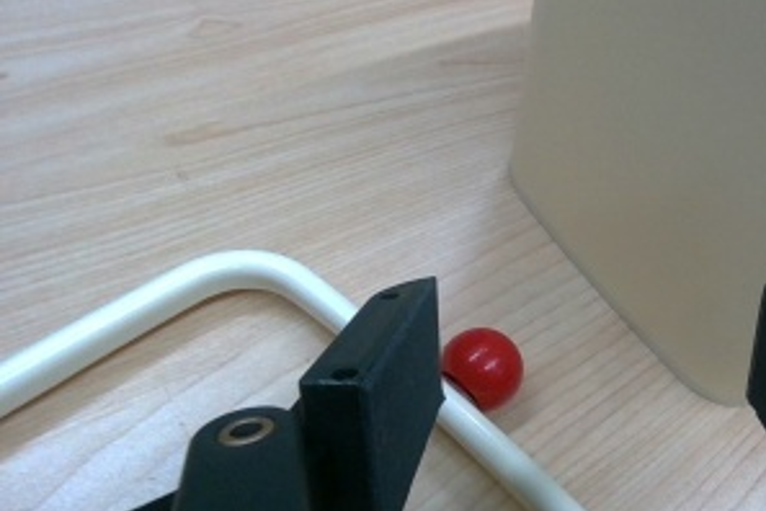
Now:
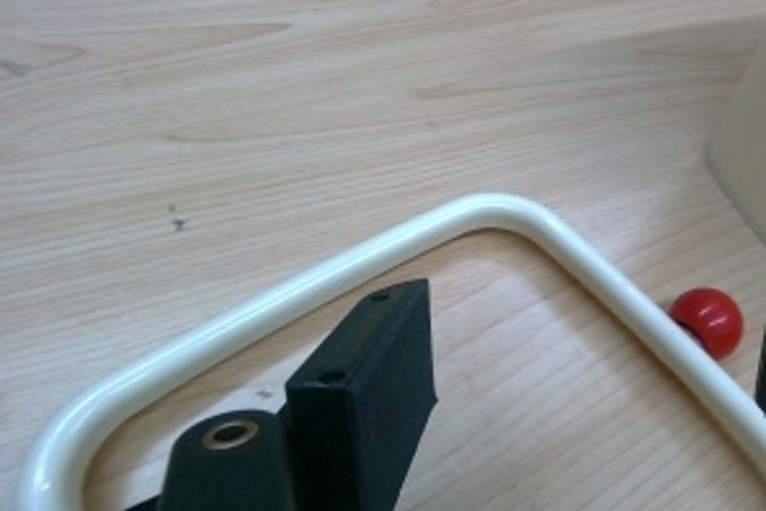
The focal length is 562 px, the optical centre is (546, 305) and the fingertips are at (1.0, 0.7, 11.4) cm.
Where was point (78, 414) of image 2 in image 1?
out of view
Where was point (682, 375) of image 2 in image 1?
[452, 433]
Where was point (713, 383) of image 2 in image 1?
[480, 439]
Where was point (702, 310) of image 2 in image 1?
[472, 356]
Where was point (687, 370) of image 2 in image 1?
[454, 426]
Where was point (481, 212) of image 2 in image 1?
[218, 275]
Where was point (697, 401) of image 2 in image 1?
[473, 460]
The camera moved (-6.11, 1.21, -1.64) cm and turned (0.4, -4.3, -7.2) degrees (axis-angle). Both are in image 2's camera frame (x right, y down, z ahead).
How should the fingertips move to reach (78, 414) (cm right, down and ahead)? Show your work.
Match in image 1: out of view, so can't triangulate
Depth by eye ~ 13.1 cm
Right of the camera ~ -11.1 cm
Down from the camera ~ 2.6 cm
Offset = (right, down, depth) - fingertips = (-11.1, 2.6, 13.1) - (1.0, 0.7, 11.4) = (-12.1, 1.9, 1.7) cm
Would closing now pinch that exact spot? no
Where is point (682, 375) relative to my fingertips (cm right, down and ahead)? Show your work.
Match in image 1: (452, 433)
Lens distortion: small
Corrected for the turn = (452, 433) rotated by (-0.4, 4.3, 7.2) degrees = (479, 426)
Disparity in x = 479 - 682 = -203 px
Pixels from centre = 479 - 546 = -67 px
Depth = (focal length * move right - pixels from centre * move ahead) / disparity = (562 * (-6.11) - (-67) * (-1.64)) / (-203) = (-3433.82 - 109.88) / (-203) = -3543.7 / (-203) = 17.5 cm
Right of the camera = (x - centre x) * depth / focal length = (682 - 546) * 17.5 / 562 = 4.2 cm
Down from the camera = (y - centre y) * depth / focal length = (375 - 305) * 17.5 / 562 = 2.2 cm
Offset = (right, down, depth) - fingertips = (4.2, 2.2, 17.5) - (1.0, 0.7, 11.4) = (3.2, 1.5, 6.1) cm
Would closing now pinch that exact spot? no
